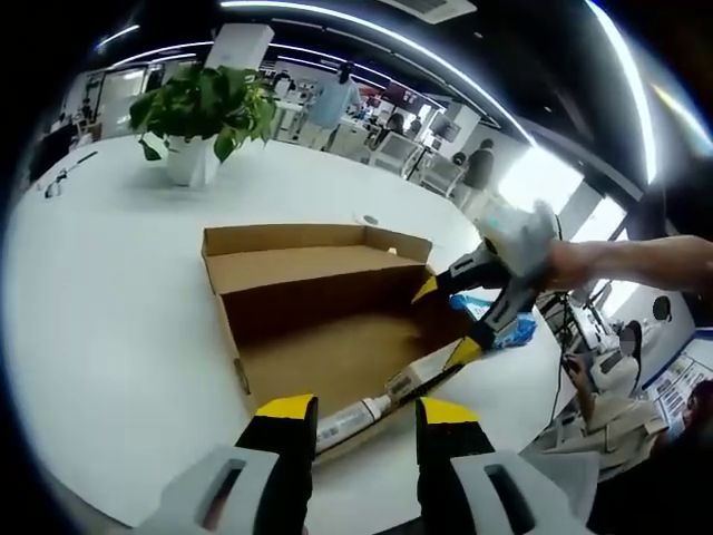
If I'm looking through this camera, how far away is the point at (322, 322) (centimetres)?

30.2 cm

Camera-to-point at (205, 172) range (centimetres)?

38.9 cm

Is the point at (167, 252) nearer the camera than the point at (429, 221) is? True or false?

true

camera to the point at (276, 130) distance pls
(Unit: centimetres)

236.2 cm

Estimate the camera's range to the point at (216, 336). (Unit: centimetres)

22.8 cm

